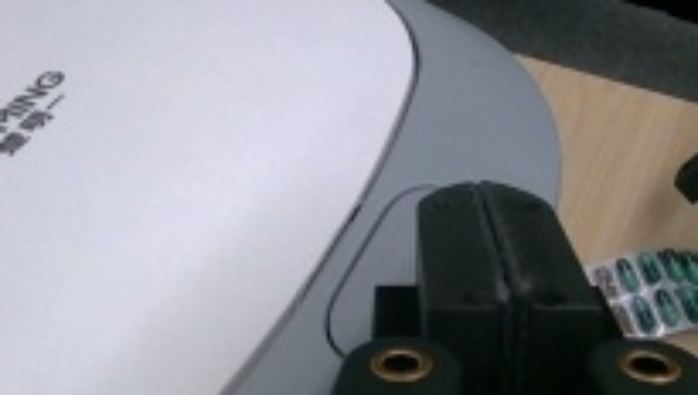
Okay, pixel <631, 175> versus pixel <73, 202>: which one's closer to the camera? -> pixel <73, 202>
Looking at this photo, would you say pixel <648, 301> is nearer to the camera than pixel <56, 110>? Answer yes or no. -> no
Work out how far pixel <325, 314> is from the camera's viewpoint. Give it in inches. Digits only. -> 4.6
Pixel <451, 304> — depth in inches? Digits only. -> 3.1
